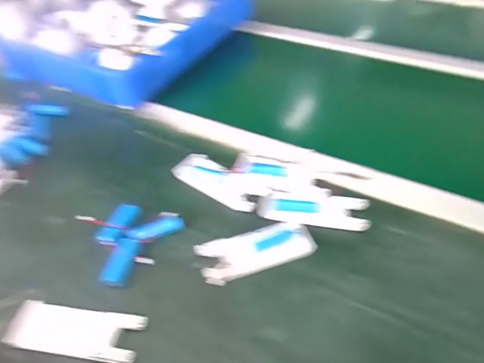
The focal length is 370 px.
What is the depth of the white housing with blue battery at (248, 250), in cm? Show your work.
Endpoints: (200, 271), (312, 238)
Actual size ≈ 11.9 cm
Apparent size = √((312 − 200)² + (271 − 238)²) = 117 px
Distance = focal length × actual size ÷ apparent size = 370 × 11.9 ÷ 117 = 37.6 cm
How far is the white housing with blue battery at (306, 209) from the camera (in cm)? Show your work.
Endpoints: (256, 209), (370, 222)
Actual size ≈ 13.0 cm
Apparent size = √((370 − 256)² + (222 − 209)²) = 115 px
Distance = focal length × actual size ÷ apparent size = 370 × 13.0 ÷ 115 = 41.8 cm
